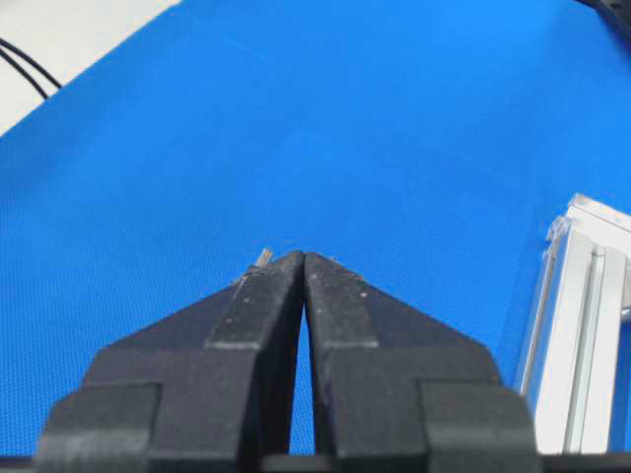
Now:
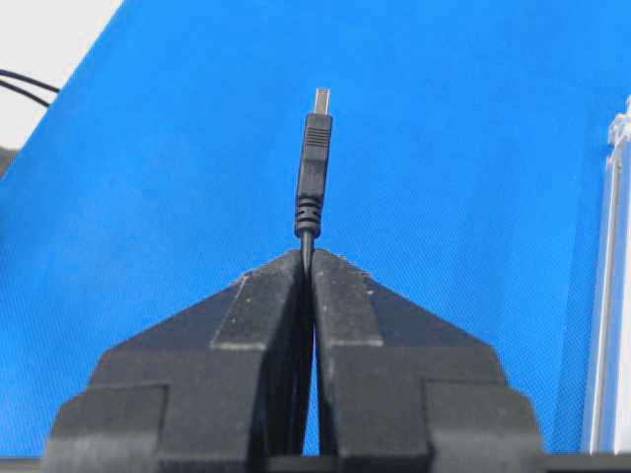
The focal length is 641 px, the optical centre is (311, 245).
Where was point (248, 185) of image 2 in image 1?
[219, 201]
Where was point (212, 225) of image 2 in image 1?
[177, 226]
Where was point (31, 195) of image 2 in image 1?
[8, 160]
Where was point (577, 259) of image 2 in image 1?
[505, 329]
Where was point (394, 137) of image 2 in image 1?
[361, 192]
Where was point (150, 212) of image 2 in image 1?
[120, 201]
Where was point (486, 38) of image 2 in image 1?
[455, 134]
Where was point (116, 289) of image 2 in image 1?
[71, 260]
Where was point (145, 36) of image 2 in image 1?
[151, 58]
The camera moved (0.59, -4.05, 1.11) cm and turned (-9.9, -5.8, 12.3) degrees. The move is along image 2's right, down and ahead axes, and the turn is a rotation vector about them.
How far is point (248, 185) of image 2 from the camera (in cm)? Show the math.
Match in image 1: (219, 201)
Lens distortion: small
With the camera's turn undone = (219, 201) rotated by (9.9, 5.8, -12.3) degrees = (263, 103)
Shift in y = 103 - 185 = -82 px
Pixels from centre = 103 - 245 = -142 px
Depth = (focal length * move down - pixels from centre * move ahead) / shift = (641 * (-4.05) - (-142) * 1.11) / (-82) = (-2596.05 - (-157.62)) / (-82) = -2438.43 / (-82) = 29.7 cm
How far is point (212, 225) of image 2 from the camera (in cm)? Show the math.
Match in image 1: (177, 226)
Lens distortion: small
With the camera's turn undone = (177, 226) rotated by (9.9, 5.8, -12.3) degrees = (229, 138)
Shift in y = 138 - 225 = -87 px
Pixels from centre = 138 - 245 = -107 px
Depth = (focal length * move down - pixels from centre * move ahead) / shift = (641 * (-4.05) - (-107) * 1.11) / (-87) = (-2596.05 - (-118.77)) / (-87) = -2477.28 / (-87) = 28.5 cm
